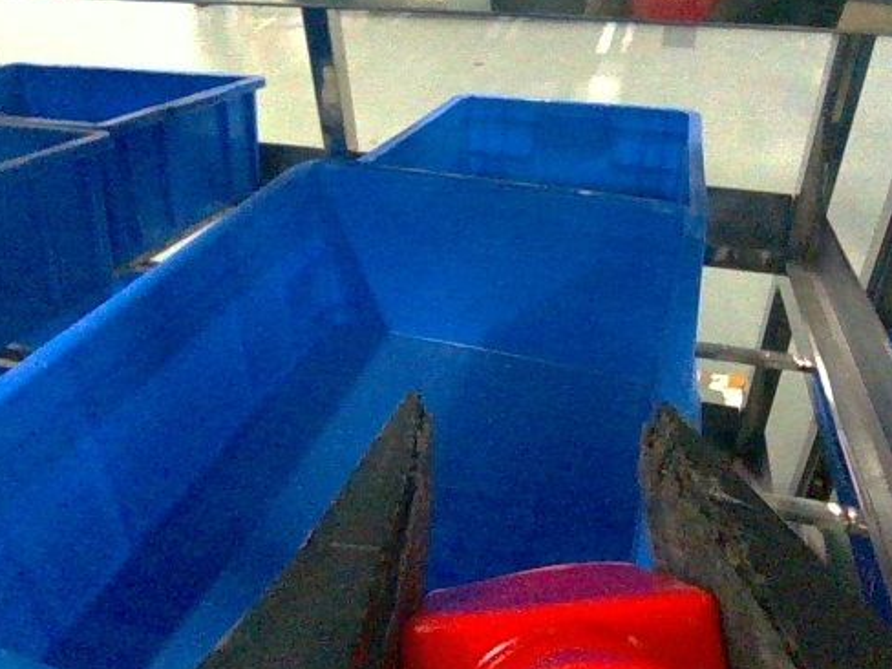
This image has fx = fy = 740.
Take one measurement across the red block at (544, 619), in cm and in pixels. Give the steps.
True size: about 3.2 cm
Opposite edges: (414, 619), (719, 619)
Size in pixels = 719 - 414 = 305 px
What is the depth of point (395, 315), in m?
0.673
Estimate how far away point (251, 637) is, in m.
0.062
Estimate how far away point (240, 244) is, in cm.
52.8
